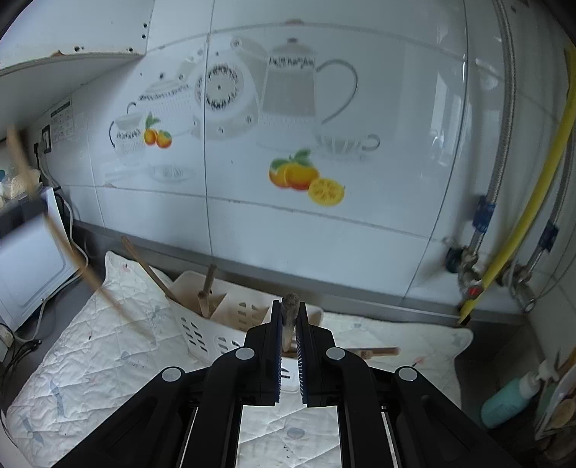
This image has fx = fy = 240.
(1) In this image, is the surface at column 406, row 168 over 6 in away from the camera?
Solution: Yes.
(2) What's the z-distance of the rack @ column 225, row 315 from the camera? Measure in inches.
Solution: 11.5 in.
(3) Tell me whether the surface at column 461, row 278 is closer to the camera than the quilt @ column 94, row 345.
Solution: Yes.
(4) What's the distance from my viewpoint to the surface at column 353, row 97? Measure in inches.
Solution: 9.2 in.
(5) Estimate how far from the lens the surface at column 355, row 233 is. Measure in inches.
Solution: 12.3 in.
